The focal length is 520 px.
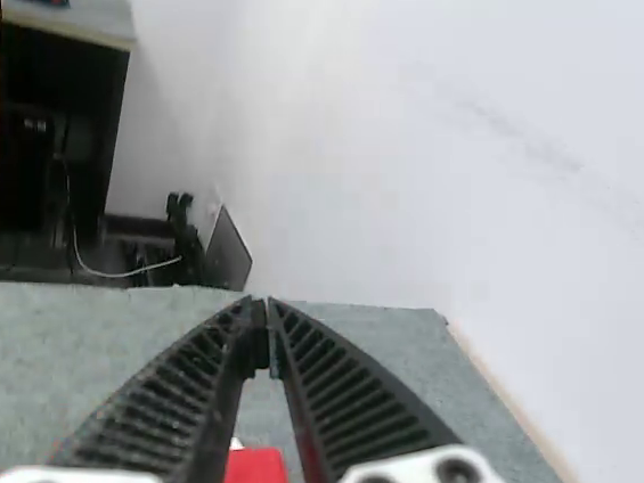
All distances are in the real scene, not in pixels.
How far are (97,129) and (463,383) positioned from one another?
1.421m

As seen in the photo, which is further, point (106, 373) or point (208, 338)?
point (106, 373)

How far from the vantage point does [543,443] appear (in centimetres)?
49.9

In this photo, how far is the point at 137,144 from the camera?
1.660m

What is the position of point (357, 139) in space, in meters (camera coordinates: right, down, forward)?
(0.059, -0.170, 0.867)

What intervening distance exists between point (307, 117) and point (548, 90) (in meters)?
0.569

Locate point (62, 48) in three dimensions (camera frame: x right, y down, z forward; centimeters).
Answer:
(-70.6, -52.5, 138.5)

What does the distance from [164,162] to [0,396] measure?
142.2 cm

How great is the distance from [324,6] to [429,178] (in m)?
0.512

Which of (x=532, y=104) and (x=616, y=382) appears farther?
(x=532, y=104)

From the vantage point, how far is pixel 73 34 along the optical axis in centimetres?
126.6

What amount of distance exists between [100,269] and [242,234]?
582 millimetres

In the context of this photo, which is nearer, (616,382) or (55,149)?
(616,382)

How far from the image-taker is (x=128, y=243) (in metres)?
1.756

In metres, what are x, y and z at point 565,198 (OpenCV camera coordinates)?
(0.234, -0.041, 0.510)

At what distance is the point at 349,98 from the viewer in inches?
35.47

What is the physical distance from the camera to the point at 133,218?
1787 millimetres

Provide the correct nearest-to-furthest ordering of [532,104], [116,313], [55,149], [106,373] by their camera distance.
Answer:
1. [106,373]
2. [116,313]
3. [532,104]
4. [55,149]

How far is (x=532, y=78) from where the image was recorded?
566 mm

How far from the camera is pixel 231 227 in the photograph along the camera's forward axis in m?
1.376

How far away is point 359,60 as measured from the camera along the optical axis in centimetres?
88.1

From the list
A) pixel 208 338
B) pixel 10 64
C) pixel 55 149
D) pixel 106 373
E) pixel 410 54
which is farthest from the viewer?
pixel 55 149

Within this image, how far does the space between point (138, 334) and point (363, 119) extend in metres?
0.548
